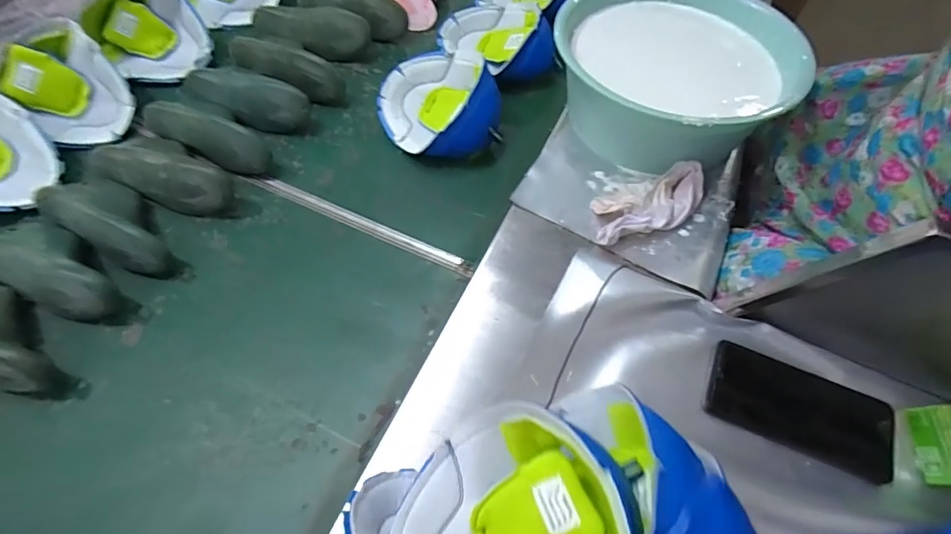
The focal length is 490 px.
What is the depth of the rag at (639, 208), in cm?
60.4
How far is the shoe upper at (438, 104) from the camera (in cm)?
68.8
